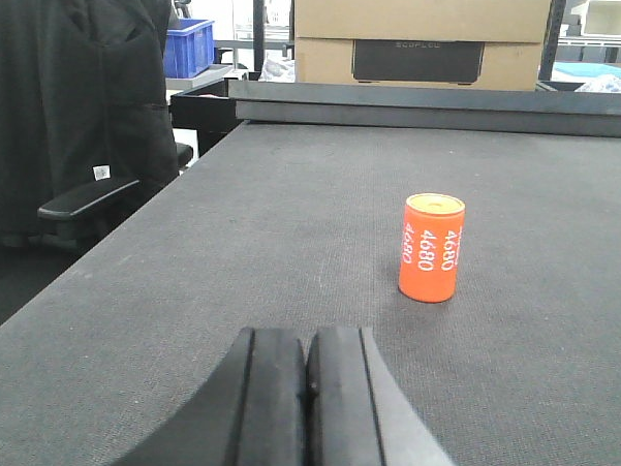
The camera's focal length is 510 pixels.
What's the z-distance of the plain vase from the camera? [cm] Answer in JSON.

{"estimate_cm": null}

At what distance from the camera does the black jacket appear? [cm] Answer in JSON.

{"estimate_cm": 101.1}

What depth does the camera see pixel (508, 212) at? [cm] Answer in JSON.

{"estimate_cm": 60.6}

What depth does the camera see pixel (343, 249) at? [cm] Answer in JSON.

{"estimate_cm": 50.2}

